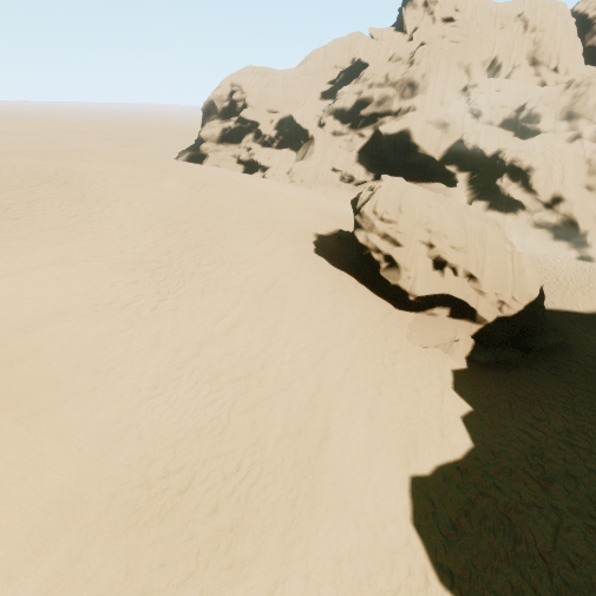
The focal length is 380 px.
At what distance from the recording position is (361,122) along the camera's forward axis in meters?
53.6

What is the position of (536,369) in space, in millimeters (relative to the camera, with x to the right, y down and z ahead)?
(9932, 3013, 15057)

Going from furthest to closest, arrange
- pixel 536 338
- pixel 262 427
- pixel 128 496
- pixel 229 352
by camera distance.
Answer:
pixel 536 338 > pixel 229 352 > pixel 262 427 > pixel 128 496

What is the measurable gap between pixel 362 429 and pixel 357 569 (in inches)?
135

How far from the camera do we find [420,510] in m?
8.18

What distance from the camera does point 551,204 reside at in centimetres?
3034

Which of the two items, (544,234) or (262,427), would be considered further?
(544,234)

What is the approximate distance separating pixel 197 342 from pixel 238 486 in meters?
4.51

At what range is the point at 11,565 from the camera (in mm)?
5632

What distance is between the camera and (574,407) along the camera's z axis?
1287 cm

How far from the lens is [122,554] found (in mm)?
6211

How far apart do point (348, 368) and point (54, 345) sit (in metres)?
7.98

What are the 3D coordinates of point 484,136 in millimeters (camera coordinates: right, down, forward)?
(19038, -16286, 39058)

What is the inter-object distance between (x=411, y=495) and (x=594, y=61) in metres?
84.5

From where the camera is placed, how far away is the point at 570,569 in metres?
7.38

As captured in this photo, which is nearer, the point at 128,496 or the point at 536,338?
the point at 128,496

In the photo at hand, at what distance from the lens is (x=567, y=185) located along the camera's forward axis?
3006 cm

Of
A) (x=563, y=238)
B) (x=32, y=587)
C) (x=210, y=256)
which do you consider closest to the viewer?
(x=32, y=587)

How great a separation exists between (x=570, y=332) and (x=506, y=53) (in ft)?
155

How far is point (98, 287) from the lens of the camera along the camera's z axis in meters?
11.9

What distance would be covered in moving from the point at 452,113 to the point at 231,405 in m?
45.4

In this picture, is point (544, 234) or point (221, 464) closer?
point (221, 464)

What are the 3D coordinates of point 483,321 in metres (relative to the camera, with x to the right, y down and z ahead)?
(7.81, 1.02, 15.49)
